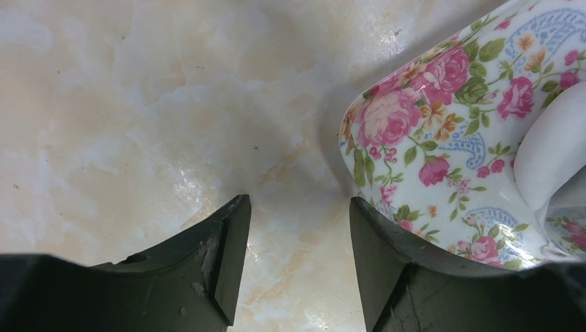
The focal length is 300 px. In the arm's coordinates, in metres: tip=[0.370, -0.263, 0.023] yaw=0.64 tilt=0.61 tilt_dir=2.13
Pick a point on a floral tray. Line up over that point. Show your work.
Floral tray: at (436, 124)
Spot straight below the gripper: (297, 201)
Error right in the image ≈ 0.066 m
Error up in the image ≈ 0.039 m
Image right, in the arm's axes = (cos(yaw), sin(yaw)) = (cos(0.64), sin(0.64)) = (0.802, 0.597)
Image up, in the arm's axes = (-sin(yaw), cos(yaw)) = (-0.597, 0.802)
Move = error right * image right + error up * image up = 0.066 * (0.802, 0.597) + 0.039 * (-0.597, 0.802) = (0.030, 0.071) m
Target = tip + move = (0.370, -0.263) + (0.030, 0.071) = (0.400, -0.192) m
Length of the move = sqrt(0.030^2 + 0.071^2) = 0.077 m
Lined up already (within 0.02 m)? 0.077 >= 0.02, so no
